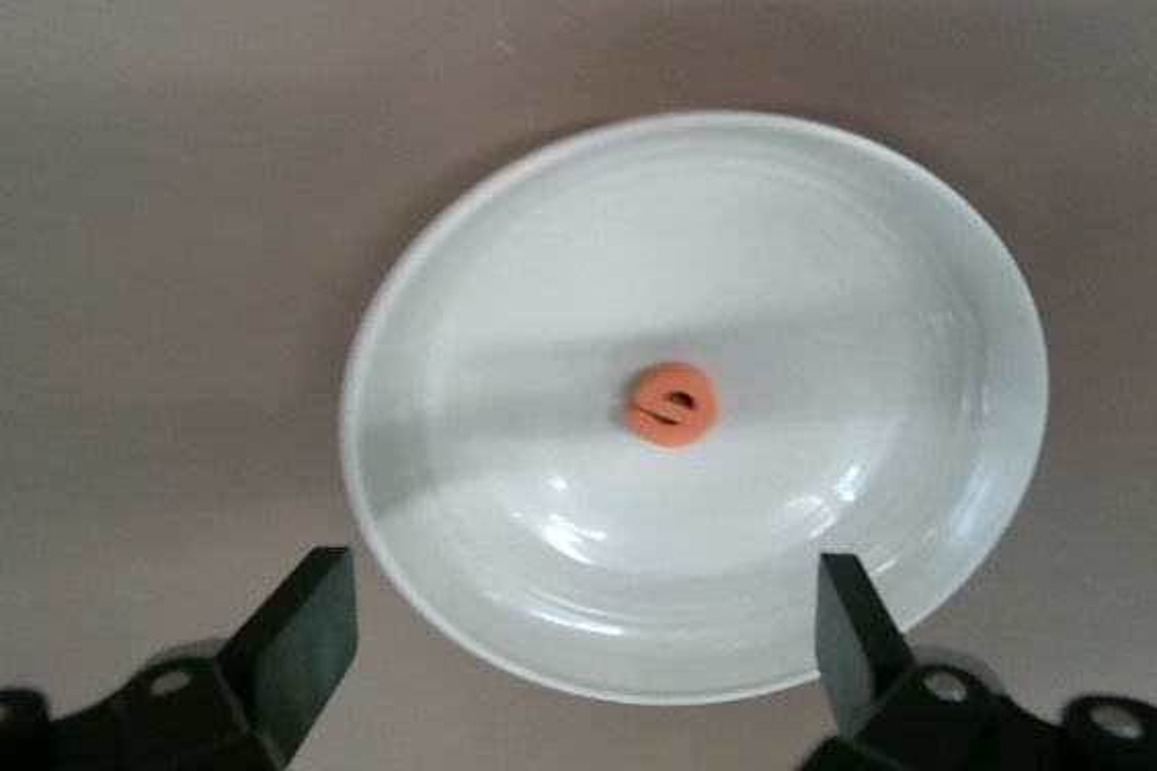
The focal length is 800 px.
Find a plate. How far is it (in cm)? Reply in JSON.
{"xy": [774, 253], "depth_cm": 22.2}
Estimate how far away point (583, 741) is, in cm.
30.3
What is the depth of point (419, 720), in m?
0.293
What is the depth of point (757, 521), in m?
0.262
